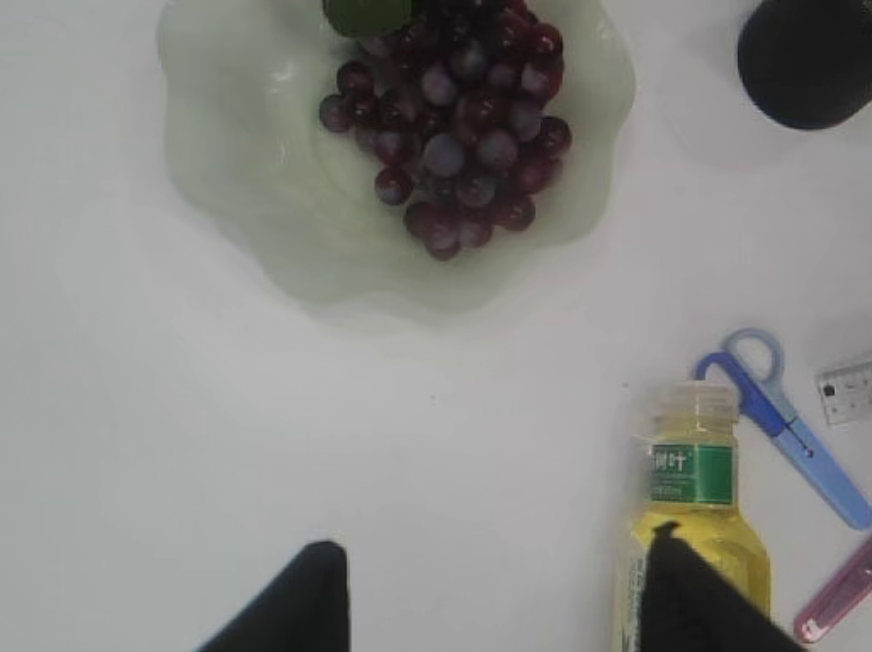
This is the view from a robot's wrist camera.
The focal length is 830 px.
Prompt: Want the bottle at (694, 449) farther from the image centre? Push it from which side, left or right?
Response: left

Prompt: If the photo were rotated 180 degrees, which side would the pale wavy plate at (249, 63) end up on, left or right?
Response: right

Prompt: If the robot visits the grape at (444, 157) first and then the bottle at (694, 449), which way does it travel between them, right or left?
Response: right

